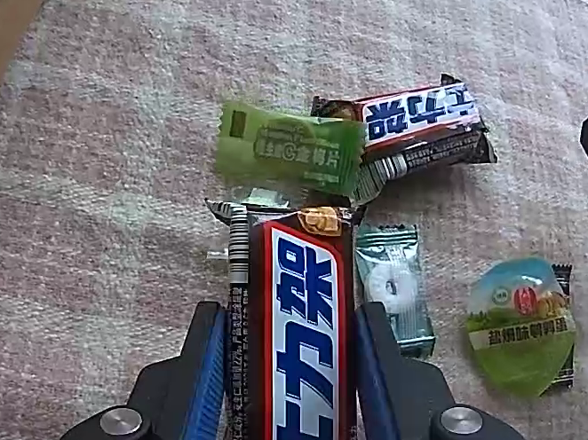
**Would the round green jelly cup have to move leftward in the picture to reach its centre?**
Yes.

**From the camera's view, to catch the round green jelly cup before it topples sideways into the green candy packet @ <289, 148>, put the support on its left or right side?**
Left.

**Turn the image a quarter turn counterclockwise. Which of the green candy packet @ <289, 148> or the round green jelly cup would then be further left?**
The green candy packet.

